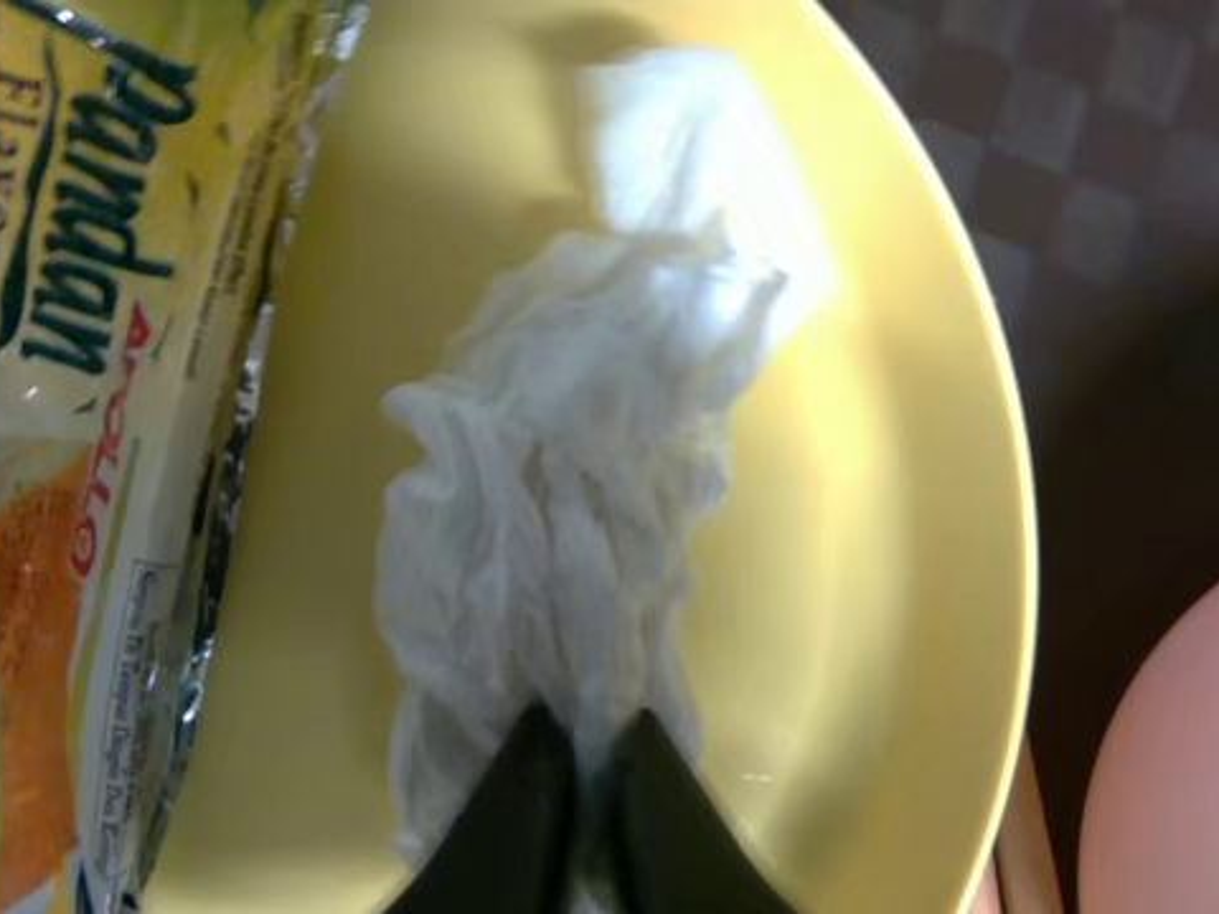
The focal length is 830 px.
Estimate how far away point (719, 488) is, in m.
0.10
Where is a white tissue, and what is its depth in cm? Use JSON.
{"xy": [565, 420], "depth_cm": 9.7}
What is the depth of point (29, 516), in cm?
9.7
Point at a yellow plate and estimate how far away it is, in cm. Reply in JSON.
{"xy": [859, 618], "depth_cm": 10.4}
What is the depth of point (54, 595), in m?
0.10
